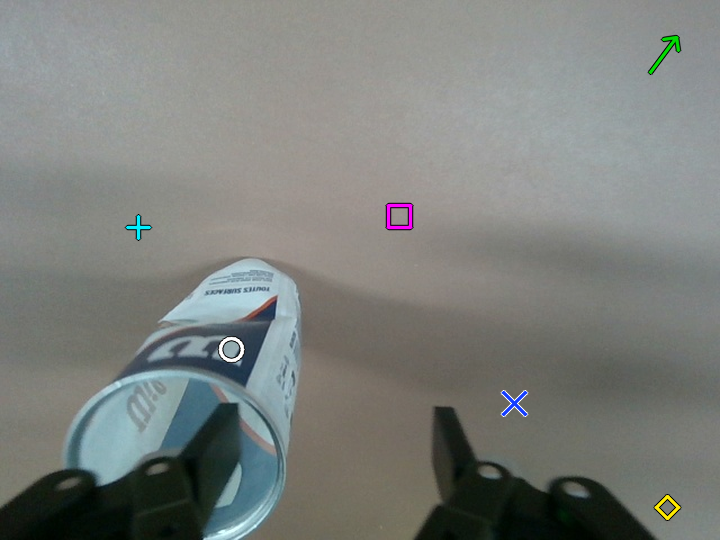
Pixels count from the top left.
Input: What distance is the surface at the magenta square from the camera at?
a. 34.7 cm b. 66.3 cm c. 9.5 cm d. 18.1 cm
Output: a
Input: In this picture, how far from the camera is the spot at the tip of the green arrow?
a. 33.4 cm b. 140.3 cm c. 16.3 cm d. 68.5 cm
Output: a
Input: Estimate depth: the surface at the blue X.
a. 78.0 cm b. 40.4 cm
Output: b
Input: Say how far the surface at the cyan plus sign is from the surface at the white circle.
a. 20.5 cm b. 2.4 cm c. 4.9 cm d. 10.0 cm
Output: a
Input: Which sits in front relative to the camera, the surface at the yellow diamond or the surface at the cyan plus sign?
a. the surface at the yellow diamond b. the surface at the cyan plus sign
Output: b
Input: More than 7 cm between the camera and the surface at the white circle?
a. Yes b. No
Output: a
